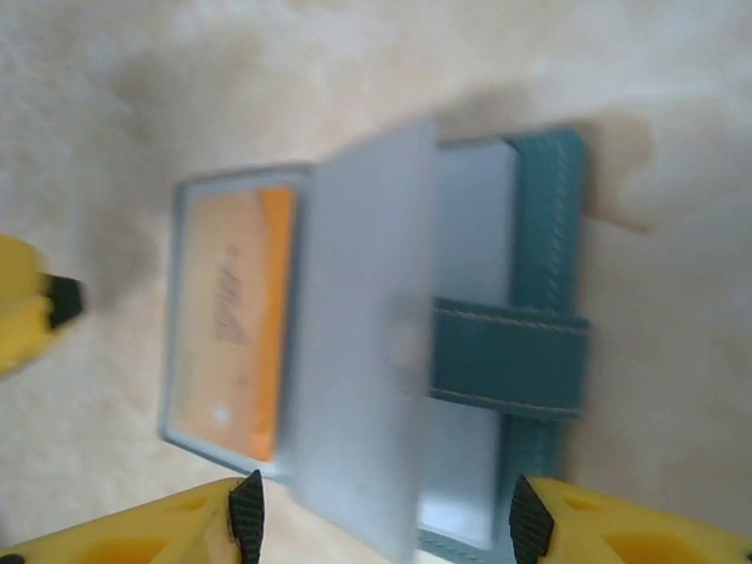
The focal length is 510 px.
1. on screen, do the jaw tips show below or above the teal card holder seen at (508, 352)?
Below
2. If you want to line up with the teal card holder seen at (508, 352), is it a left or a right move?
Right
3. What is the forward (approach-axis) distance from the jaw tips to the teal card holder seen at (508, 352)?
~0.9 in
